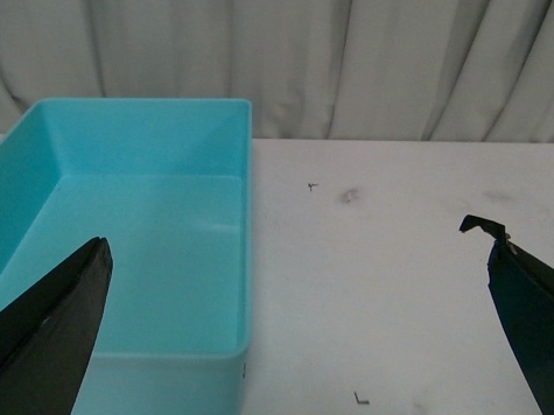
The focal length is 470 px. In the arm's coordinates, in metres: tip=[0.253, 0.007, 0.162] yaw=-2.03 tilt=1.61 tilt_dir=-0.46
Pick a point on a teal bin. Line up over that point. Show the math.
Teal bin: pixel (146, 174)
Where the gripper would land: below the image
Gap right in the image ≈ -0.118 m
Gap up in the image ≈ 0.377 m
Image right, in the arm's axes = (cos(yaw), sin(yaw)) = (cos(-2.03), sin(-2.03)) = (-0.443, -0.896)
Image up, in the arm's axes = (-sin(yaw), cos(yaw)) = (0.896, -0.443)
Move = gap right × image right + gap up × image up = -0.118 × (-0.443, -0.896) + 0.377 × (0.896, -0.443) = (0.390, -0.061) m
New position = tip + move = (0.253, 0.007) + (0.390, -0.061) = (0.643, -0.054) m
Length of the move = √(0.390² + (-0.061)²) = 0.395 m
Lined up before the move (within 0.02 m)? 0.395 ≥ 0.02, so no
